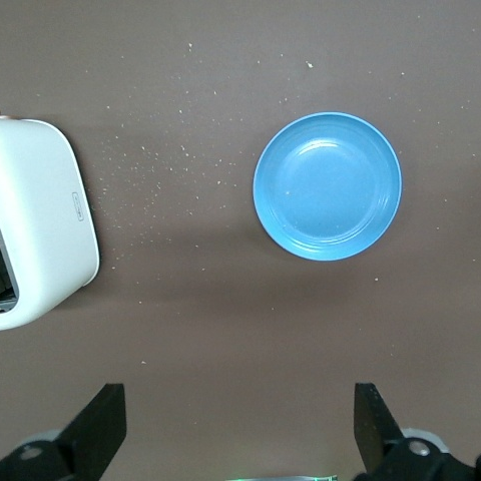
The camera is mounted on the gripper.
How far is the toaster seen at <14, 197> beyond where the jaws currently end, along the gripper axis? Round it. 23 centimetres in the pointing direction.
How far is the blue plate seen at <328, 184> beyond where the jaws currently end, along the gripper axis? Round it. 38 centimetres in the pointing direction.
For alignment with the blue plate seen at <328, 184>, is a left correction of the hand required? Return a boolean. False
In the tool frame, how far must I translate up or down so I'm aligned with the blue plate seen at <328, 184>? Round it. Move the gripper 11 centimetres up.
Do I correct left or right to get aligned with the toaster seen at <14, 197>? For the toaster seen at <14, 197>, it's left.
